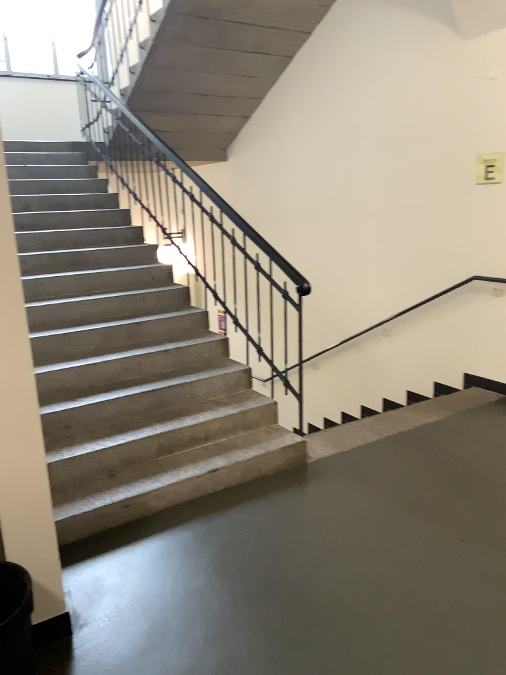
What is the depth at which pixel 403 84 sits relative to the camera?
464 centimetres

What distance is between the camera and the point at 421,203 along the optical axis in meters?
4.61

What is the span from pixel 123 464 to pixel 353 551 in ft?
4.16

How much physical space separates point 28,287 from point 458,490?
3.09m

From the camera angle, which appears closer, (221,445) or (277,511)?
(277,511)

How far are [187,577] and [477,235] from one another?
10.7 feet

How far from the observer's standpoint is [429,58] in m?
4.38

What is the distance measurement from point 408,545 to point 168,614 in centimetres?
108

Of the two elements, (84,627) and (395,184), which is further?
(395,184)

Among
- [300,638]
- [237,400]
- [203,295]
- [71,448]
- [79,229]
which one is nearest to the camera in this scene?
[300,638]

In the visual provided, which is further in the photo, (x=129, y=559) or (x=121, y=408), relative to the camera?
(x=121, y=408)

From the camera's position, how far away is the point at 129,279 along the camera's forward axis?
4402 millimetres

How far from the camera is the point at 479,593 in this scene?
2.18 m

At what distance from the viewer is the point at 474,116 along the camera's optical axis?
4094mm

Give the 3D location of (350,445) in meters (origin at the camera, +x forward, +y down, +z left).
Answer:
(3.51, 0.72, -0.62)

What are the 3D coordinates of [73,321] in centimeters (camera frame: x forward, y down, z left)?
(378, -6, 120)

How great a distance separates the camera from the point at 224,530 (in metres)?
2.63

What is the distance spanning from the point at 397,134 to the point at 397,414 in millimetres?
2372

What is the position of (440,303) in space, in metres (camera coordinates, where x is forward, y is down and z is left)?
(4.64, -0.22, -1.56)

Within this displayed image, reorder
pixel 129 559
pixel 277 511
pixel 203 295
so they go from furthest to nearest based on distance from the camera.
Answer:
pixel 203 295 → pixel 277 511 → pixel 129 559

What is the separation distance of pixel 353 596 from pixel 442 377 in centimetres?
286

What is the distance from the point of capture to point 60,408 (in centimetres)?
318

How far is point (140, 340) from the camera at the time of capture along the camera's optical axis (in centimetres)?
381
